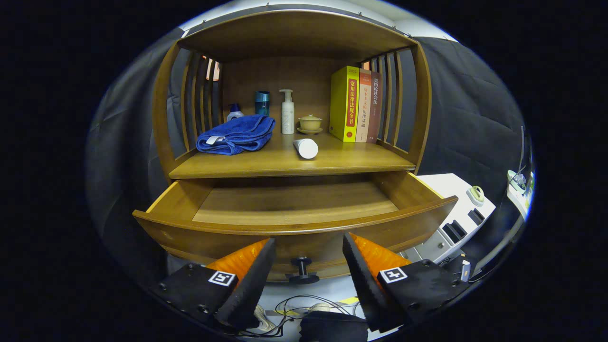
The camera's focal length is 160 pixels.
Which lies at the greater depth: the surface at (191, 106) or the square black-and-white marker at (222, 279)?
My answer is the surface at (191, 106).
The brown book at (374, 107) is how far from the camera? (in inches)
16.4 inches or so.
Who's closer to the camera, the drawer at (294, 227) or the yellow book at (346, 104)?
I'd say the drawer.
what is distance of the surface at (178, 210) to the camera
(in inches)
Its depth is about 9.4 inches.
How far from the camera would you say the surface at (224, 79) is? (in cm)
Around 41.8 centimeters.
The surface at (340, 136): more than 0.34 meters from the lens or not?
yes
